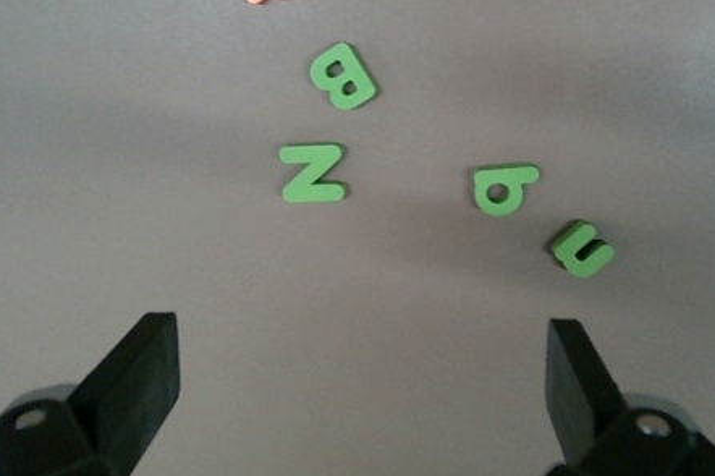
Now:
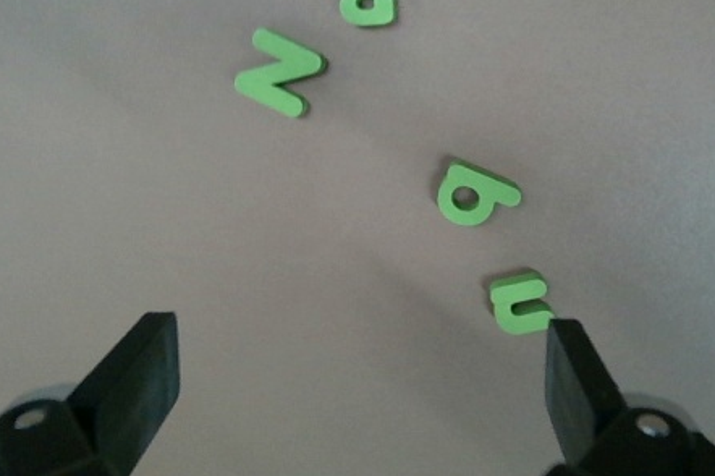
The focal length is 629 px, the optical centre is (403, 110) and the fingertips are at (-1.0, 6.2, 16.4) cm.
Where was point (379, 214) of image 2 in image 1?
[440, 237]
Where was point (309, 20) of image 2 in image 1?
[314, 122]
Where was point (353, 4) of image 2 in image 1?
[340, 94]
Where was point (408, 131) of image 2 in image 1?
[430, 166]
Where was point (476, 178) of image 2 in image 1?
[498, 174]
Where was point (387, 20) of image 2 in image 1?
[372, 93]
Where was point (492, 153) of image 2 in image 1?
[501, 149]
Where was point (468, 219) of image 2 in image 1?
[508, 207]
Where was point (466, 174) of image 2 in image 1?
[489, 174]
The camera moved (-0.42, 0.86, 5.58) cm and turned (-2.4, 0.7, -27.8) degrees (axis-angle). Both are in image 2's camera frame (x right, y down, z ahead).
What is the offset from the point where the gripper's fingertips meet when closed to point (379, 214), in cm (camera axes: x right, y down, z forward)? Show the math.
Match in image 1: (440, 237)
Lens distortion: small
With the camera's turn undone = (440, 237) rotated by (2.4, -0.7, 27.8) degrees = (376, 212)
Disparity in x = 376 - 379 = -3 px, too small to triangulate
Depth ≈ 27.7 cm
Right of the camera = (x - centre x) × depth / focal length = (379 - 403) × 27.7 / 629 = -1.1 cm
Down from the camera = (y - centre y) × depth / focal length = (214 - 110) × 27.7 / 629 = 4.6 cm
Offset = (right, down, depth) - fingertips = (-1.1, 4.6, 27.7) - (-1.0, 6.2, 16.4) = (-0.1, -1.6, 11.3) cm
If I closed now, would that point be between the fingertips? no
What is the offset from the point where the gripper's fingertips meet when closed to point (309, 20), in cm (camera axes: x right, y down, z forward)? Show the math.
Match in image 1: (314, 122)
Lens distortion: small
With the camera's turn undone = (314, 122) rotated by (2.4, -0.7, 27.8) degrees = (317, 52)
Disparity in y = 52 - 20 = 32 px
Pixels from centre = 52 - 110 = -58 px
Depth = (focal length × move down - pixels from centre × move ahead) / disparity = (629 × 0.86 - (-58) × 5.58) / 32 = (540.94 - (-323.64)) / 32 = 864.58 / 32 = 27.0 cm
Right of the camera = (x - centre x) × depth / focal length = (309 - 403) × 27.0 / 629 = -4.0 cm
Down from the camera = (y - centre y) × depth / focal length = (20 - 110) × 27.0 / 629 = -3.9 cm
Offset = (right, down, depth) - fingertips = (-4.0, -3.9, 27.0) - (-1.0, 6.2, 16.4) = (-3.0, -10.1, 10.6) cm
If I closed now, would that point be between the fingertips? no
